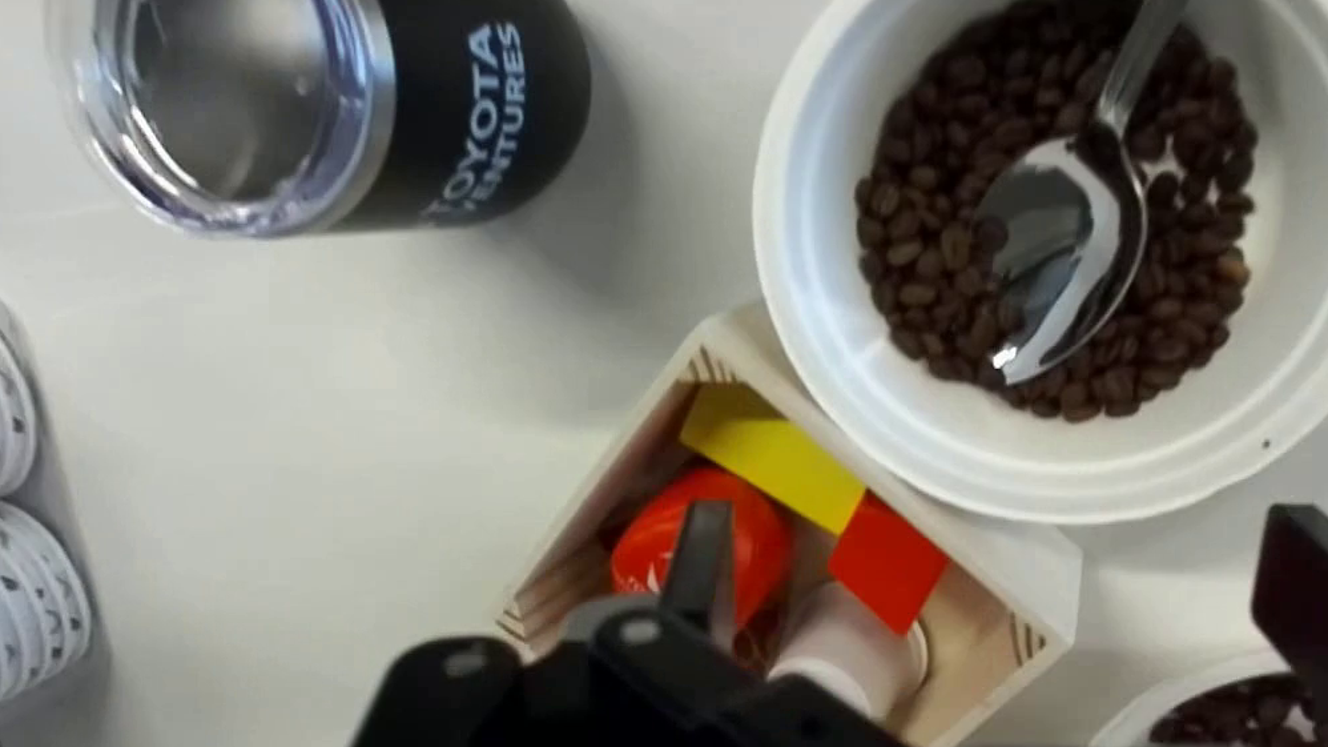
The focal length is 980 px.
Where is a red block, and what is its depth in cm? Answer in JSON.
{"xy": [886, 562], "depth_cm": 28.8}
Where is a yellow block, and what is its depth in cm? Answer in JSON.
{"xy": [739, 432], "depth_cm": 30.0}
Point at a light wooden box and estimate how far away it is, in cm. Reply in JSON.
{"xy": [1022, 595], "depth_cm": 25.6}
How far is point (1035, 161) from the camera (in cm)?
25.0
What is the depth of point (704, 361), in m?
0.264
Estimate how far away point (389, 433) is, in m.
0.385
